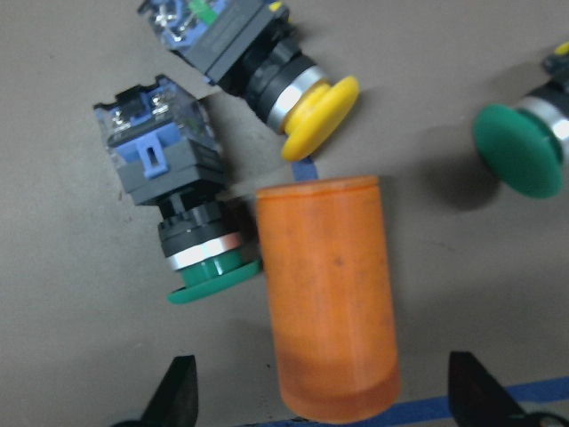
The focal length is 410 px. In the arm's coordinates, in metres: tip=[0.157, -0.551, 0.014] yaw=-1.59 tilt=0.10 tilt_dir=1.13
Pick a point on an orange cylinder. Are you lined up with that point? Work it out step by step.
Orange cylinder: at (321, 227)
Spot straight below the gripper: (318, 363)
Offset right in the image ≈ 0.002 m
Offset up in the image ≈ 0.056 m
Image right, in the arm's axes = (cos(yaw), sin(yaw)) = (cos(-1.59), sin(-1.59)) = (-0.019, -1.000)
Image up, in the arm's axes = (-sin(yaw), cos(yaw)) = (1.000, -0.019)
Move = offset right × image right + offset up × image up = 0.002 × (-0.019, -1.000) + 0.056 × (1.000, -0.019) = (0.056, -0.003) m
Goal = tip + move = (0.157, -0.551) + (0.056, -0.003) = (0.213, -0.554) m
Length of the move = √(0.056² + (-0.003)²) = 0.056 m
Lined up (within 0.02 m)? 0.056 ≥ 0.02, so no
